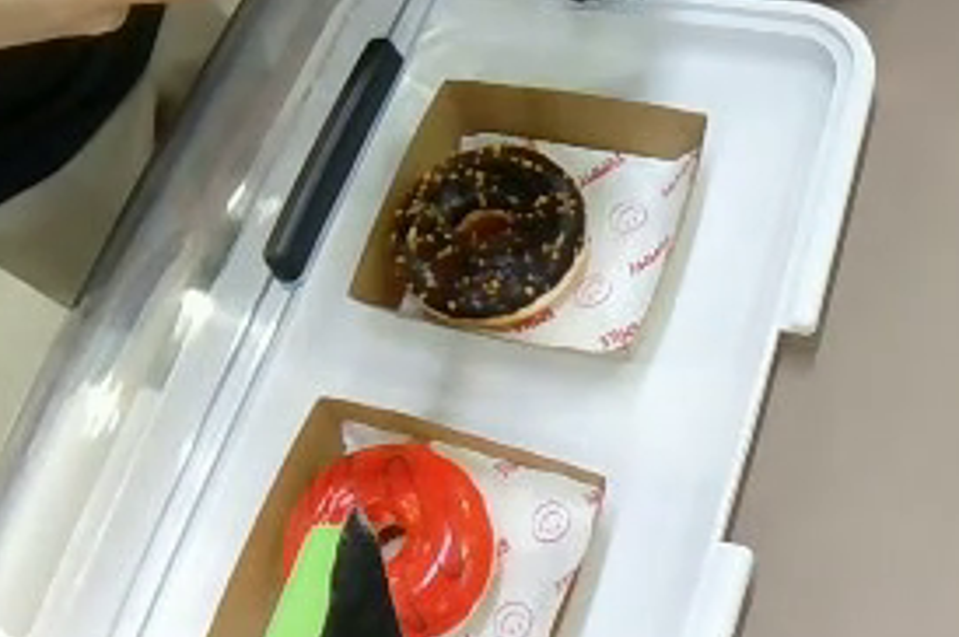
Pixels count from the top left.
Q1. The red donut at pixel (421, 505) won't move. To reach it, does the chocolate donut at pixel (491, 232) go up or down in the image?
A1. down

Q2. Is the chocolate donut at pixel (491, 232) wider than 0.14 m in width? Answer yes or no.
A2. no

